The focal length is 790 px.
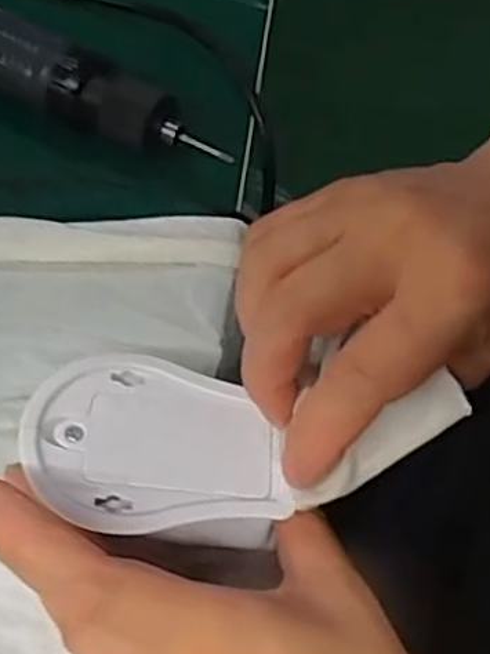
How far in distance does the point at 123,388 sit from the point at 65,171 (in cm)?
16.1

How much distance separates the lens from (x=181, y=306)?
343 mm

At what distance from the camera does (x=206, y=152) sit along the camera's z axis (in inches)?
14.66

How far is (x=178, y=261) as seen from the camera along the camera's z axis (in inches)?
13.88

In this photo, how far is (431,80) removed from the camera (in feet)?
5.771

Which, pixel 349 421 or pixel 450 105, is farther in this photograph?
pixel 450 105

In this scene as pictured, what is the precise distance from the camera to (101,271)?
0.349 m

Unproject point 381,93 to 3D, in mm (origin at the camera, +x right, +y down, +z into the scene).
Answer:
(304, -522, 1773)

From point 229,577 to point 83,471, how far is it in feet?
0.221

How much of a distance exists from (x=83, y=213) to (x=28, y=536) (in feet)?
0.701

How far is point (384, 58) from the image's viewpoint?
5.679 ft

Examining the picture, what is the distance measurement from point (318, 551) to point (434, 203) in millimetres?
115

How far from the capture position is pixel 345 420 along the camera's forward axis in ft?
0.746

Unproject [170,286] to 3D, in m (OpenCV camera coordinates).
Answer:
(-0.033, -0.018, 0.348)

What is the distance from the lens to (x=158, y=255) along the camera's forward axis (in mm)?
351

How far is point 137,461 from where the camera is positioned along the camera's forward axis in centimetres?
25.3

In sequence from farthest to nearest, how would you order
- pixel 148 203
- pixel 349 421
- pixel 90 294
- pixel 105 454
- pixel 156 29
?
1. pixel 156 29
2. pixel 148 203
3. pixel 90 294
4. pixel 105 454
5. pixel 349 421

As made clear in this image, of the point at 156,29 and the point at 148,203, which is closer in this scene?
the point at 148,203

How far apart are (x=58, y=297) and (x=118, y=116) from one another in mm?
99

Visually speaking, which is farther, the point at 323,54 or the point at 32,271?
the point at 323,54

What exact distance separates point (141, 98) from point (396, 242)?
0.196 metres

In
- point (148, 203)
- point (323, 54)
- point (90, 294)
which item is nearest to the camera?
point (90, 294)

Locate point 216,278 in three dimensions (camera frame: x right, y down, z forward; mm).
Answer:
(-13, -22, 352)
